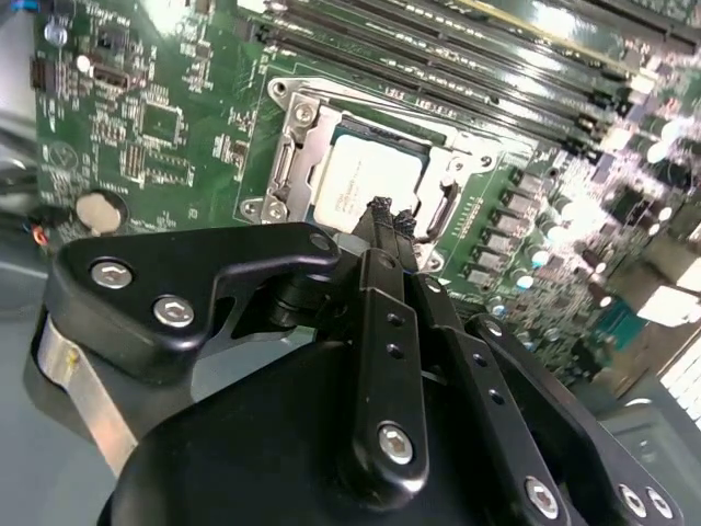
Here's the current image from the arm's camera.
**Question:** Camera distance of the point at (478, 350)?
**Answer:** ~9.6 cm.

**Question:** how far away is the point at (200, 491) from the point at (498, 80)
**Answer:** ~17.6 cm.

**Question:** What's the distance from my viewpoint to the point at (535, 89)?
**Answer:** ~17.5 cm.

